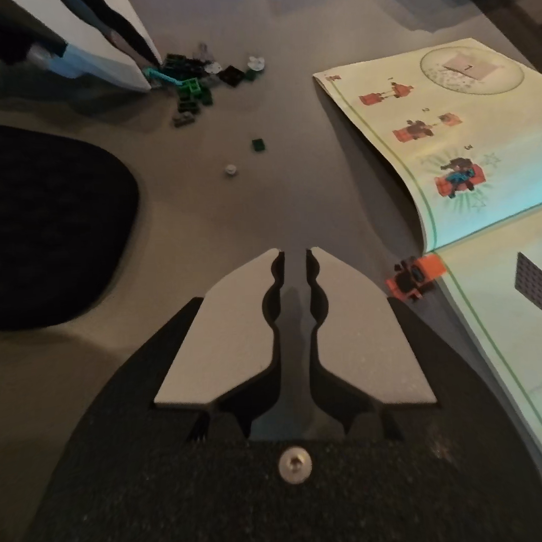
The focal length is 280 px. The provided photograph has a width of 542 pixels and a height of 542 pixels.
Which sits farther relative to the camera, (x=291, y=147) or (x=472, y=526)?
(x=291, y=147)

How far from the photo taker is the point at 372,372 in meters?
0.07

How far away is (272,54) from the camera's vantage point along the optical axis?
253mm

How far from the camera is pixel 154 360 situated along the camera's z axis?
0.251 ft

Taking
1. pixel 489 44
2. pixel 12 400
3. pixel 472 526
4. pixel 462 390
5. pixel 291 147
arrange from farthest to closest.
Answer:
1. pixel 489 44
2. pixel 291 147
3. pixel 12 400
4. pixel 462 390
5. pixel 472 526

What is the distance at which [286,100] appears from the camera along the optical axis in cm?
23.5

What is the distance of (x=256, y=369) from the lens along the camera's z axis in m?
0.07

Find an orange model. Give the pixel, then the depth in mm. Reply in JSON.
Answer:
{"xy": [414, 276], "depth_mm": 148}

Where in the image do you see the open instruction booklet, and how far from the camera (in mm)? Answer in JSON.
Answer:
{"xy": [484, 139], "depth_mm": 187}

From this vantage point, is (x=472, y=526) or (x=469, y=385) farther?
(x=469, y=385)

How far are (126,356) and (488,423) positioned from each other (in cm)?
17.3

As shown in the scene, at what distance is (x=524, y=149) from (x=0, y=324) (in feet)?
1.15

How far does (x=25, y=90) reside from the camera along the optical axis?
0.784 feet

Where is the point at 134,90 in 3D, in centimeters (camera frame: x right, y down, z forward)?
(-11.0, -14.8, 23.9)

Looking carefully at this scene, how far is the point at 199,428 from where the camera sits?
0.205 ft

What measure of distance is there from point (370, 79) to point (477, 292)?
7.79 inches

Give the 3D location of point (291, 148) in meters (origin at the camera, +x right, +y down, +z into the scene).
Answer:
(0.017, -0.096, 0.218)

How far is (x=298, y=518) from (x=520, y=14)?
0.47 meters

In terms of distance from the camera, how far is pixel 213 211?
20.1 centimetres
